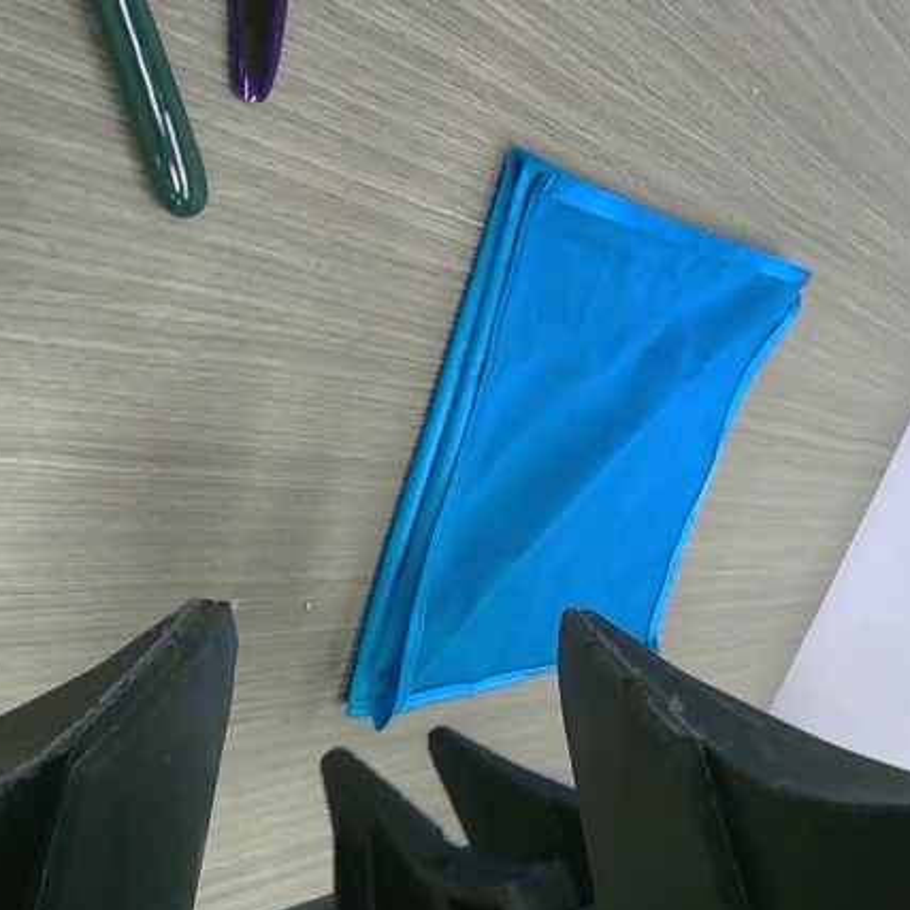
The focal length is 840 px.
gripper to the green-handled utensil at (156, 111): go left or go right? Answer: left
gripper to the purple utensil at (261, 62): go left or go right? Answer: left
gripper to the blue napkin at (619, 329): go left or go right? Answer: right
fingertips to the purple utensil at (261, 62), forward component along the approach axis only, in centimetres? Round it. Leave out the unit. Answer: 16
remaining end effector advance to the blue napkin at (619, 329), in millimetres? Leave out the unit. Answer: 230
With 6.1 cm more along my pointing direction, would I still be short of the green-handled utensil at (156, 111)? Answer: yep
